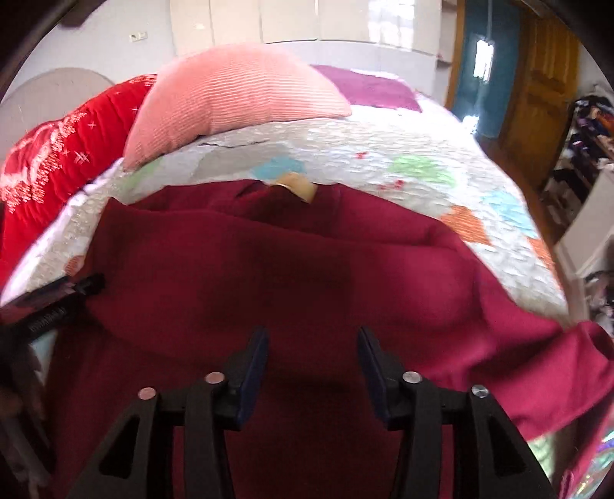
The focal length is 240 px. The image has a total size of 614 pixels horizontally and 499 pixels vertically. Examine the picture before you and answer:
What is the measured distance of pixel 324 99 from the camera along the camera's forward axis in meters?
0.320

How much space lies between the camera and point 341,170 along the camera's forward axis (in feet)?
0.821

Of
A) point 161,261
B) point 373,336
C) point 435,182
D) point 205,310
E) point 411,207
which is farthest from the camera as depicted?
point 435,182

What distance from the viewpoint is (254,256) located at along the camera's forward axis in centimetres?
15.7

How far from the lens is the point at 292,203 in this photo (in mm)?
197

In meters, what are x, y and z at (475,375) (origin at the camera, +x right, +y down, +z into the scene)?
(0.102, 0.063, 0.108)

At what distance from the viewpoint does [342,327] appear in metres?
0.130

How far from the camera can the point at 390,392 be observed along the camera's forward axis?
0.233ft

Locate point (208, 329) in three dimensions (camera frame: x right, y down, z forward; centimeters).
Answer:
(-6.0, 3.5, 13.1)

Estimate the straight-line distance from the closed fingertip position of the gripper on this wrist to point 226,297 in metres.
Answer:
0.058

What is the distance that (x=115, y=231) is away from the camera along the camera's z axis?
0.172 m

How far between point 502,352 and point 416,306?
2.82 inches

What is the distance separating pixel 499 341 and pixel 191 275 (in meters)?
0.212

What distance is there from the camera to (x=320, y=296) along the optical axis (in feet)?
0.466

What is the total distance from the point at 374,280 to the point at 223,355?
0.100 metres

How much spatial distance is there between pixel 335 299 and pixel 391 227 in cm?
8.2

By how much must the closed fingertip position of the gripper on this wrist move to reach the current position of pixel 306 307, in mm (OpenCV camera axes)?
(-2, -16, 10)

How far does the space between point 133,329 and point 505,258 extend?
1.032 feet

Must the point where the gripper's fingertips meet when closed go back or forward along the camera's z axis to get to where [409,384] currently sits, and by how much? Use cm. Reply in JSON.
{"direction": "back", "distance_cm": 5.9}

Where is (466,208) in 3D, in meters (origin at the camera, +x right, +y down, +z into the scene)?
(0.169, -0.069, 0.205)

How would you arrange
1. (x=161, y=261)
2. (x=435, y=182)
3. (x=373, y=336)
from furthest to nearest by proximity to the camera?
(x=435, y=182)
(x=161, y=261)
(x=373, y=336)

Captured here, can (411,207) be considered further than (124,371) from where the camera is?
Yes

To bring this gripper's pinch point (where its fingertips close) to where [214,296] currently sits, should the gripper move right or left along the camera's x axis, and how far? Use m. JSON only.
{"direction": "left", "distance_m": 0.060}

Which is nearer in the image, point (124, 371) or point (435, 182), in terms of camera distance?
point (124, 371)

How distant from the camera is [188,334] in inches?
5.04

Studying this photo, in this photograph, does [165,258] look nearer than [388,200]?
Yes

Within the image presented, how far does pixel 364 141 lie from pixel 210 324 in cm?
31.6
